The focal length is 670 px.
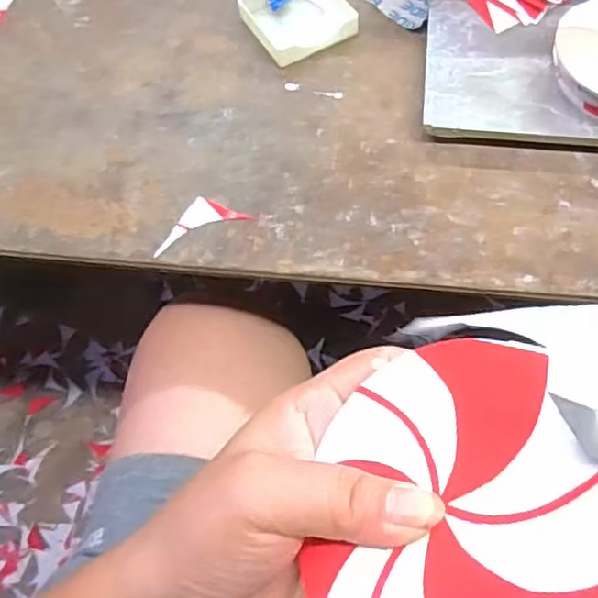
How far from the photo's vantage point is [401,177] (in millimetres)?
465

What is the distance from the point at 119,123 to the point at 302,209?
15.8 centimetres

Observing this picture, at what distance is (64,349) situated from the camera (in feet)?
3.821

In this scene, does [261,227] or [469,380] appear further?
[261,227]

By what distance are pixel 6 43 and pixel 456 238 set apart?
1.288 ft

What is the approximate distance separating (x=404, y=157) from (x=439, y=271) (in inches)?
3.73

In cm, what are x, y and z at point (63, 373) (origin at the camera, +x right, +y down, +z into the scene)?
(-37.1, 11.3, 115.4)

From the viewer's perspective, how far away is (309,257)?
444mm

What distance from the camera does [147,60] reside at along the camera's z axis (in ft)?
1.751

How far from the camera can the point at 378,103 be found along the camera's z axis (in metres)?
0.491

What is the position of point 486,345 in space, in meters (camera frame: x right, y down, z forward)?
(0.061, 0.014, 0.211)

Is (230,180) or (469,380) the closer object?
(469,380)

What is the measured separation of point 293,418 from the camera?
0.764ft

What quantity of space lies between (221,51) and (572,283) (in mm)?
326

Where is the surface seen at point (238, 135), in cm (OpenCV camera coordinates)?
(-4.2, -12.2, 49.0)

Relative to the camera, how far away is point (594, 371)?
0.188m

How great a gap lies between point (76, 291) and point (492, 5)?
34.61 inches

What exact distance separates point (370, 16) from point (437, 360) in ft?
1.326

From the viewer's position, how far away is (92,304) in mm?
1166

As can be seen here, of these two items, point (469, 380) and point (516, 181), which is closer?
point (469, 380)

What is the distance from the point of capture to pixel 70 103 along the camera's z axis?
0.522m
